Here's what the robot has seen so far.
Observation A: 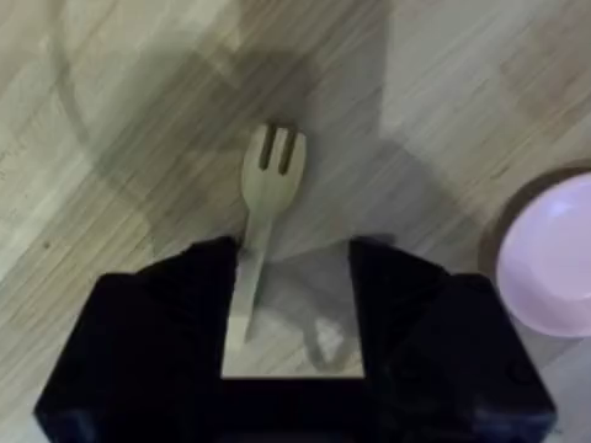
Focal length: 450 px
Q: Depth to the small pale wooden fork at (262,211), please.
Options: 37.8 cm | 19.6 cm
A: 19.6 cm
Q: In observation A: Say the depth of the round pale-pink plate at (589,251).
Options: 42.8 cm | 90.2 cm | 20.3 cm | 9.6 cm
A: 20.3 cm
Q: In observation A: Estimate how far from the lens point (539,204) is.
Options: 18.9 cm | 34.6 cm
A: 18.9 cm
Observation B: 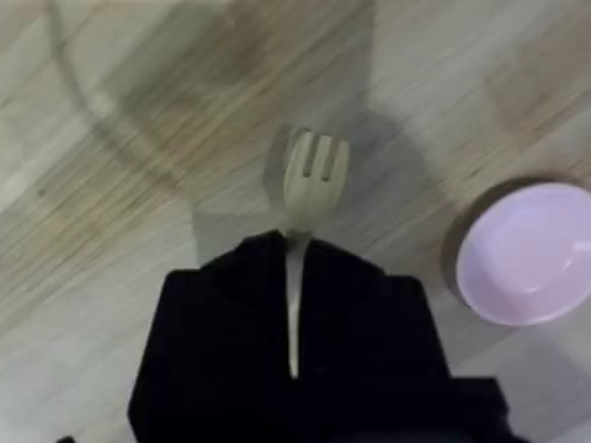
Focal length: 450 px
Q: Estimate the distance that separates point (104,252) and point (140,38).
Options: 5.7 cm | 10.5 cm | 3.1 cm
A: 10.5 cm
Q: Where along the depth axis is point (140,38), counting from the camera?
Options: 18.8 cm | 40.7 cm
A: 18.8 cm
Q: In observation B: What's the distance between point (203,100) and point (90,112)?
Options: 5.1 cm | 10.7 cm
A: 5.1 cm
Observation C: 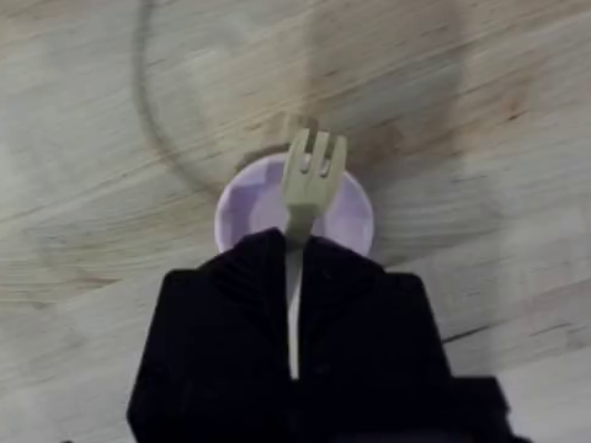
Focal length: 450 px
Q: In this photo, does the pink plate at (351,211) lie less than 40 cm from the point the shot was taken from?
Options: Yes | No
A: Yes
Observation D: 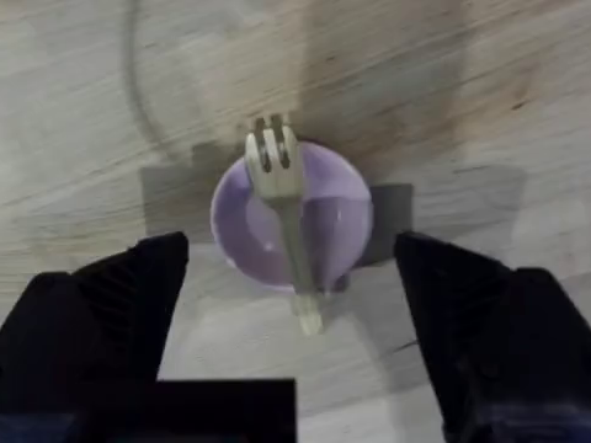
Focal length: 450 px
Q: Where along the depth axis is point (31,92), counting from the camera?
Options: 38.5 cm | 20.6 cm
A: 20.6 cm
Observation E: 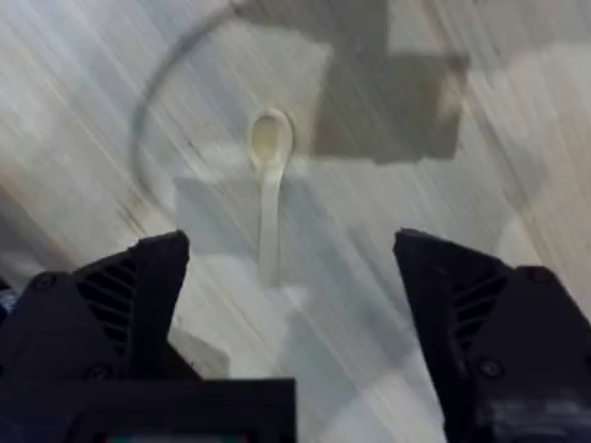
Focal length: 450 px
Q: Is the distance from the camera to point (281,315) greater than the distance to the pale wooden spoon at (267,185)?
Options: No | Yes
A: Yes
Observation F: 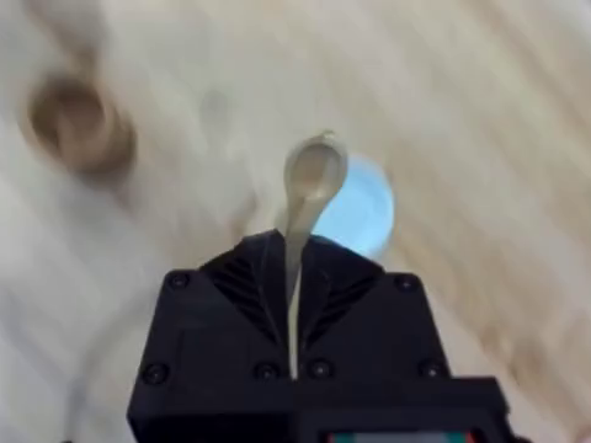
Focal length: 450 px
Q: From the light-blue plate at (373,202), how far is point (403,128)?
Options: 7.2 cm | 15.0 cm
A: 7.2 cm
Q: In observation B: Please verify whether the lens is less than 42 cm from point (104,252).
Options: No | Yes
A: Yes
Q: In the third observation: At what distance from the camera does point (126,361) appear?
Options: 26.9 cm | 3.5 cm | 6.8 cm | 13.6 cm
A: 26.9 cm
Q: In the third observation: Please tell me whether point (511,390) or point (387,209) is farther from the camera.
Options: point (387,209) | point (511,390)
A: point (511,390)
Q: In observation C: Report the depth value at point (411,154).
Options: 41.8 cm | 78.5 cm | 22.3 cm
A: 22.3 cm
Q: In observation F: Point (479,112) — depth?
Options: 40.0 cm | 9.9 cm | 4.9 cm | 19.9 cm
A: 40.0 cm
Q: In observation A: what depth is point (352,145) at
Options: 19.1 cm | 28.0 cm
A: 19.1 cm
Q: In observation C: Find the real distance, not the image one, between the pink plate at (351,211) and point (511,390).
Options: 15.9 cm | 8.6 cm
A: 15.9 cm
